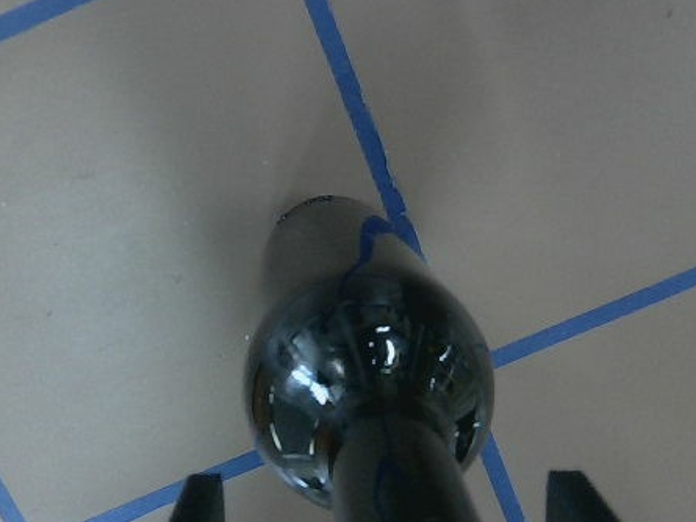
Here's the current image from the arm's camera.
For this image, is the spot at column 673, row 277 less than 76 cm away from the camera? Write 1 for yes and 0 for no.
1

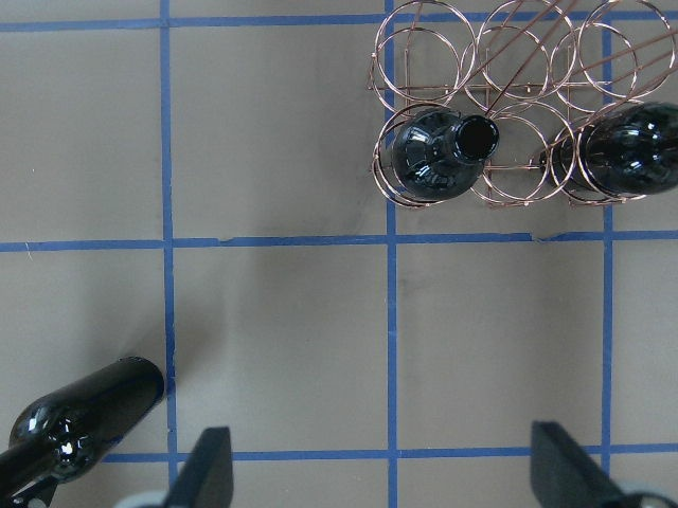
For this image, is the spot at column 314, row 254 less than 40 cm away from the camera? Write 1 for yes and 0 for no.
0

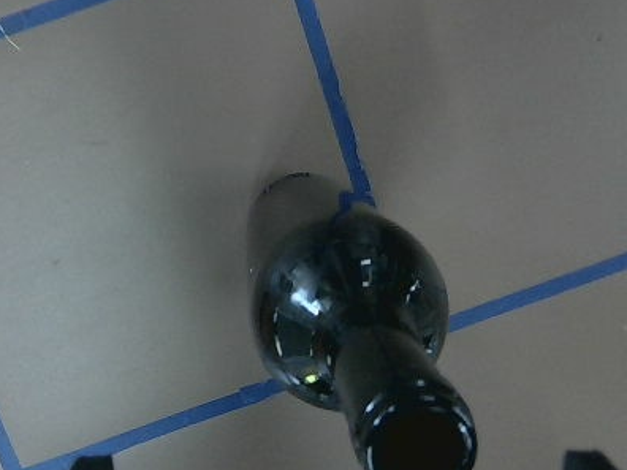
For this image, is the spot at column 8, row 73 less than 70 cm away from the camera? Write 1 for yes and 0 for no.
1

